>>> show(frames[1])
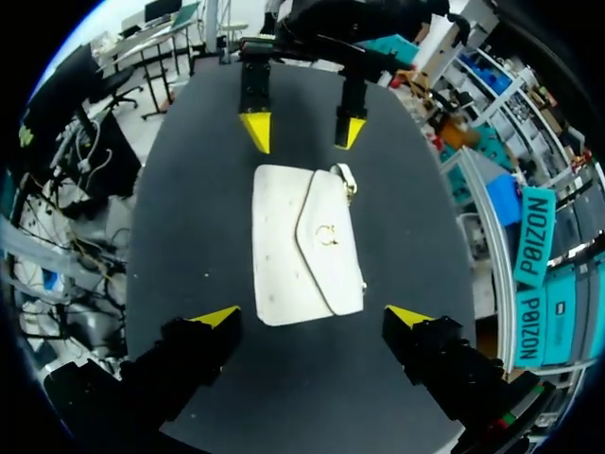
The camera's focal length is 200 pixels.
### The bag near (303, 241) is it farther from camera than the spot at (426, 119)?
no

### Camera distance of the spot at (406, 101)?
195.6 centimetres

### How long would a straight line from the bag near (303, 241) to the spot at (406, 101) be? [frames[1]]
272.1 centimetres

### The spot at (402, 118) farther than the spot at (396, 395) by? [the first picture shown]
26.1 centimetres

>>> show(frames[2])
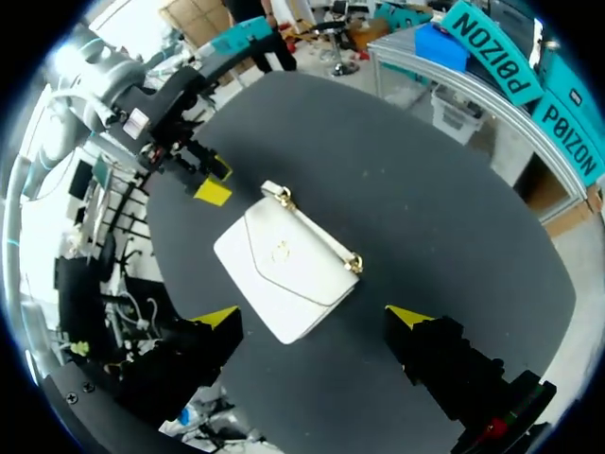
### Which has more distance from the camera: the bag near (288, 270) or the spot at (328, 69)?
the spot at (328, 69)

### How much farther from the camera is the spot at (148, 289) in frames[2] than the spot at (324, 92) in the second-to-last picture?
53.6 centimetres

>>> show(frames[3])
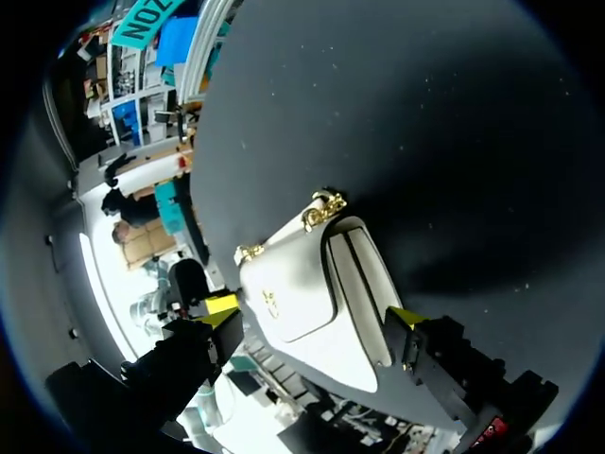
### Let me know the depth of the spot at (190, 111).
153.6 centimetres

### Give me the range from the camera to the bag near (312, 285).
11.7 centimetres

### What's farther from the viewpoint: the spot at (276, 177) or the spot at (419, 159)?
the spot at (276, 177)

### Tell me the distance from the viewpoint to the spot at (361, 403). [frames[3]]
27.8 centimetres

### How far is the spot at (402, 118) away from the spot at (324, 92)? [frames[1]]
26.0 centimetres

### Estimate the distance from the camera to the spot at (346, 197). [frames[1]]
28.7 centimetres

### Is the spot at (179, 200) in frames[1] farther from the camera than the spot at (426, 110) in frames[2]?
no

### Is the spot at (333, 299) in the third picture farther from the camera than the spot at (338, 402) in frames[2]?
no

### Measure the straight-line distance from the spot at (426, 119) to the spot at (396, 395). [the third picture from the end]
220.7 centimetres

